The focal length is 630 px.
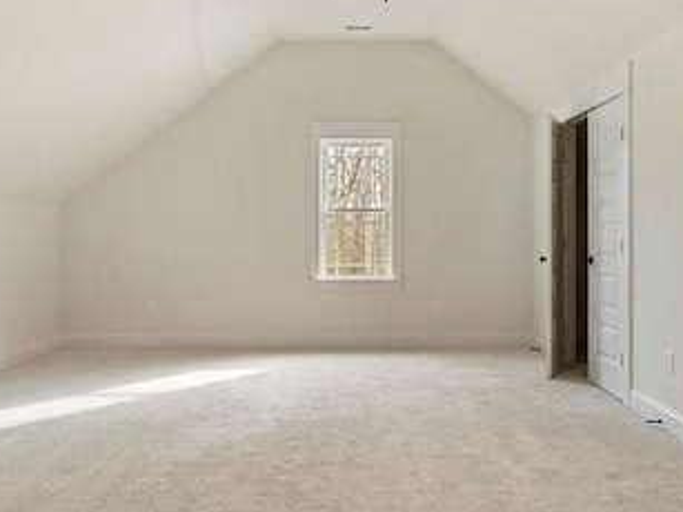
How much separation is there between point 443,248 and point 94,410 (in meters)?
3.85

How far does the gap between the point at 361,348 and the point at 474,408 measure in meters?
2.45

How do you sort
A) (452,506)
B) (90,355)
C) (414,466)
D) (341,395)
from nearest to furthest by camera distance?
(452,506) < (414,466) < (341,395) < (90,355)

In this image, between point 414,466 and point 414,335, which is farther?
point 414,335

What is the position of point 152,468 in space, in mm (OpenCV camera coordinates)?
(-916, 1030, 3120)

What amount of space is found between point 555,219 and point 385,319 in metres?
2.28

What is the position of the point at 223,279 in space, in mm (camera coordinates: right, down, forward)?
(-1250, 243, 6774)

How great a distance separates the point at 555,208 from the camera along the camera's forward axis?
5.08m

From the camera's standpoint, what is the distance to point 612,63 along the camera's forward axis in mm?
4328

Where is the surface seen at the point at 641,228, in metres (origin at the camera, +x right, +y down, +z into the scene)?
(1.93, -0.18, 4.00)

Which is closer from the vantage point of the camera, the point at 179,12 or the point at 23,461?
the point at 23,461

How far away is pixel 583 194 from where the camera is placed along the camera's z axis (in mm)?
5660

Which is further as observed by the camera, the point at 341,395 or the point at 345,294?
the point at 345,294

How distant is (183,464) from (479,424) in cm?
174

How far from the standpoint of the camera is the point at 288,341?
6746mm

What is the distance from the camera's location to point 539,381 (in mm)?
4985

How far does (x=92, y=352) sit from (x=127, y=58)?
3082mm

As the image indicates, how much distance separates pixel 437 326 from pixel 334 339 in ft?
3.59

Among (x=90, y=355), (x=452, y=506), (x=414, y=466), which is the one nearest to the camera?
(x=452, y=506)

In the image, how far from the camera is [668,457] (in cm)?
321

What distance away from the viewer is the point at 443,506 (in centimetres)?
263

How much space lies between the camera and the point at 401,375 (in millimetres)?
5237

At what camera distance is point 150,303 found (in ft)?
22.3
